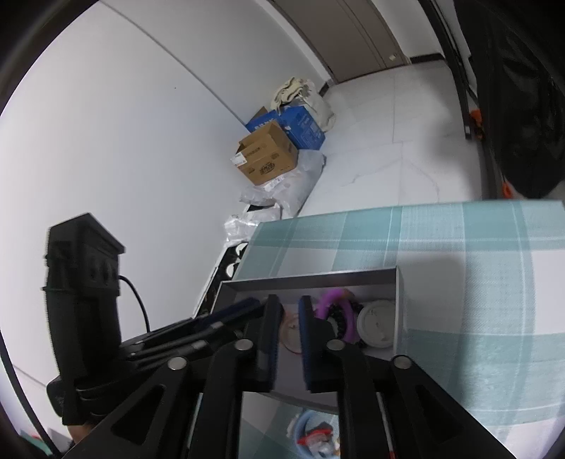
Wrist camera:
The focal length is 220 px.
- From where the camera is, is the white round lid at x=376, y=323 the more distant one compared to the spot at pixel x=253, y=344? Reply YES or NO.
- YES
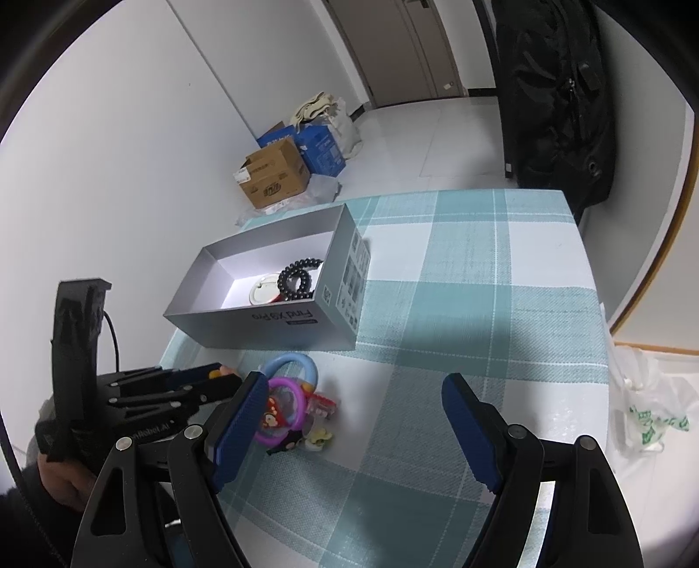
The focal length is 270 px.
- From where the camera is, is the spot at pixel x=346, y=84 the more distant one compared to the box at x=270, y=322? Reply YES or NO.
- YES
